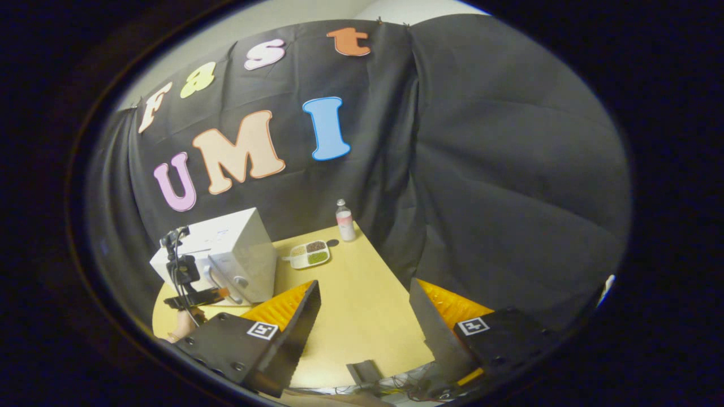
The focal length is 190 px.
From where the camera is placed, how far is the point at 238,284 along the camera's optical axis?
0.35 m

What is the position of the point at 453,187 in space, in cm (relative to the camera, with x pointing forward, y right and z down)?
(66.9, 37.8, -9.4)

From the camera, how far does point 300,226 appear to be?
78.9cm

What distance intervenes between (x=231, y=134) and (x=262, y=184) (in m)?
0.28

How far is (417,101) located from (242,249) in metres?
0.95

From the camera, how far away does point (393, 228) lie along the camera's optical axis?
968 mm

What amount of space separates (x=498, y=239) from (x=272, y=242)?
0.96 meters

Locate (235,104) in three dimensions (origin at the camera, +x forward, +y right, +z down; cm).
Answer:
(45.3, -49.7, -45.7)

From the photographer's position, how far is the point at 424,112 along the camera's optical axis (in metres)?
0.68

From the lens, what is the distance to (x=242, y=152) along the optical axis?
21.96 inches

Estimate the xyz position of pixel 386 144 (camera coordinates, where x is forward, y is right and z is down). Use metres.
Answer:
(0.766, 0.112, -0.324)

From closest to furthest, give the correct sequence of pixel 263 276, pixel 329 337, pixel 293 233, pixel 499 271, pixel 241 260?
pixel 329 337
pixel 241 260
pixel 263 276
pixel 499 271
pixel 293 233

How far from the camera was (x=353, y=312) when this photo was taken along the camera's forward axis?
0.39 metres

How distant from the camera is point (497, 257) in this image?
0.53 metres

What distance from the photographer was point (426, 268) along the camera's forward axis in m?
1.00

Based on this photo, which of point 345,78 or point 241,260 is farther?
point 345,78

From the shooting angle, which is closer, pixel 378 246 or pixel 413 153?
pixel 413 153

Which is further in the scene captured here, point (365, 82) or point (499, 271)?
point (365, 82)

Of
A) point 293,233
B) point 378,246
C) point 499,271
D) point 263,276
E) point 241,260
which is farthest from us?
point 378,246

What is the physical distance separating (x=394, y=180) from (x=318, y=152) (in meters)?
0.39

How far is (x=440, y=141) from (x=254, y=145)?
753 mm

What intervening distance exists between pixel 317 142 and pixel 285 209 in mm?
346

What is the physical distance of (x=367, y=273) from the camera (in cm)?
53.3
